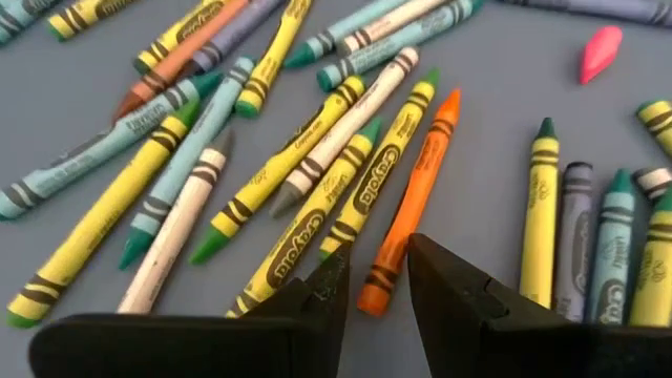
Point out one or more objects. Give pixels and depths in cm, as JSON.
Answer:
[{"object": "orange crayon", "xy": [414, 189], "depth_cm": 11.8}]

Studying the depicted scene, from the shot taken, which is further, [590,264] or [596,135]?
[596,135]

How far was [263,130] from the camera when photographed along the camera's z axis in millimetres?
132

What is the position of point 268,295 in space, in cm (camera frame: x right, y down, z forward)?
(-2.2, 3.1, 10.3)

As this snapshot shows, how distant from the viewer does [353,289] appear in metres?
0.109

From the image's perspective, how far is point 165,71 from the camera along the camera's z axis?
5.34 inches

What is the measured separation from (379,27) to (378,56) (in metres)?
0.014

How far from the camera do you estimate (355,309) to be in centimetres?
10.7

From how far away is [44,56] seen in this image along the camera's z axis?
0.478 ft

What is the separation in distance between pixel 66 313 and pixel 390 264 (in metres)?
0.102

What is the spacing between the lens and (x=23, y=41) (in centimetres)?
14.9

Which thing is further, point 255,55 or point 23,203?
point 255,55

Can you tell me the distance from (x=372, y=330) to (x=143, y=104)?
12.0 cm

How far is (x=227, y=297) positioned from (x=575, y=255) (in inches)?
4.46

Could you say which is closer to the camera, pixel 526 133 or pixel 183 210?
pixel 183 210

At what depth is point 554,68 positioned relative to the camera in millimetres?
147

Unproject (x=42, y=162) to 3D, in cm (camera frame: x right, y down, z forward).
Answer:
(-11.1, -1.1, 12.6)

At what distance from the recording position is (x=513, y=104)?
139 millimetres
